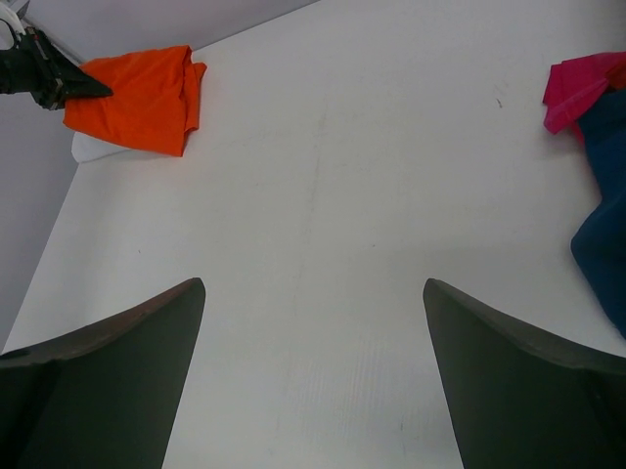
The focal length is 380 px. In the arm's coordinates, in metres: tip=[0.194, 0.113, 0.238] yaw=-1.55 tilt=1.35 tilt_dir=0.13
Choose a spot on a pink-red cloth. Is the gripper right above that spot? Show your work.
Pink-red cloth: at (568, 80)
Where the gripper would land: (432, 359)
Error right in the image ≈ 0.163 m
Error up in the image ≈ 0.244 m
Image right, in the arm's axes = (cos(yaw), sin(yaw)) = (cos(-1.55), sin(-1.55)) = (0.021, -1.000)
Image up, in the arm's axes = (-sin(yaw), cos(yaw)) = (1.000, 0.021)
Move = error right · image right + error up · image up = 0.163 · (0.021, -1.000) + 0.244 · (1.000, 0.021) = (0.247, -0.158) m
Target = tip + move = (0.194, 0.113) + (0.247, -0.158) = (0.441, -0.045) m
Length of the move = √(0.247² + (-0.158)²) = 0.293 m
Lined up (within 0.02 m)? 0.293 ≥ 0.02, so no
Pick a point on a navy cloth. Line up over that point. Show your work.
Navy cloth: at (599, 244)
Where the gripper would land: (432, 359)
Error right in the image ≈ 0.138 m
Error up in the image ≈ 0.070 m
Image right, in the arm's axes = (cos(yaw), sin(yaw)) = (cos(-1.55), sin(-1.55)) = (0.021, -1.000)
Image up, in the arm's axes = (-sin(yaw), cos(yaw)) = (1.000, 0.021)
Move = error right · image right + error up · image up = 0.138 · (0.021, -1.000) + 0.070 · (1.000, 0.021) = (0.073, -0.137) m
Target = tip + move = (0.194, 0.113) + (0.073, -0.137) = (0.267, -0.024) m
Length of the move = √(0.073² + (-0.137)²) = 0.155 m
Lined up already (within 0.02 m)? 0.155 ≥ 0.02, so no
